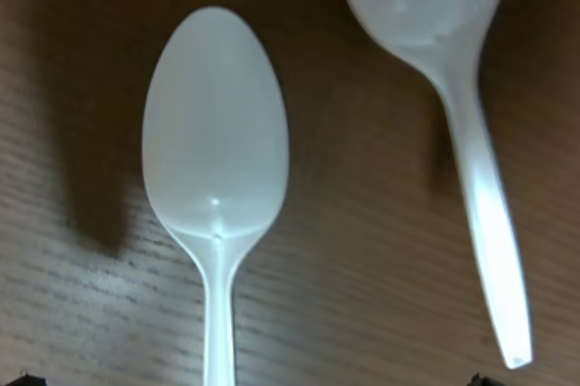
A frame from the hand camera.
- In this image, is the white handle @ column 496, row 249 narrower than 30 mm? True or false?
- True
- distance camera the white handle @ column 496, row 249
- Roughly 5.3 in.
